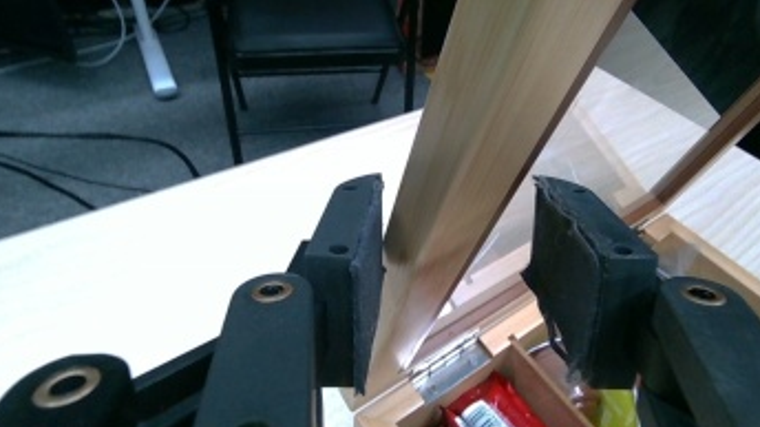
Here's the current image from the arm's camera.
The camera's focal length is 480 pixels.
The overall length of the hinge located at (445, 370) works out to four centimetres.
